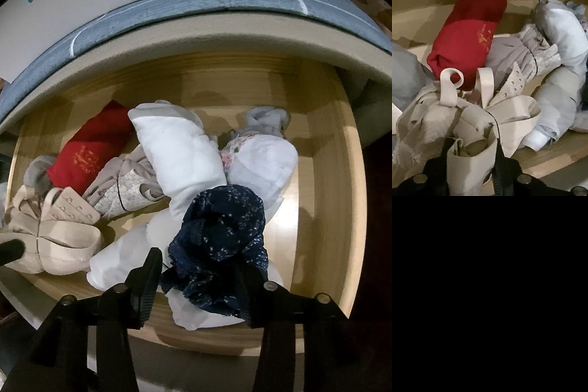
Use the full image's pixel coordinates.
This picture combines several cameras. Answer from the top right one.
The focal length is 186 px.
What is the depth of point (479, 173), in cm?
8.9
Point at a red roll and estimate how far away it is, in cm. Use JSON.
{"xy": [474, 26], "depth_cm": 18.7}
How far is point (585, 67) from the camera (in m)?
0.211
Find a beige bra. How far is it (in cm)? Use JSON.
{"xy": [474, 120], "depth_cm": 12.5}
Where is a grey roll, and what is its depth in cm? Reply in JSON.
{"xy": [392, 69], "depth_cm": 15.6}
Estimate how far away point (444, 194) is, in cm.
7.1
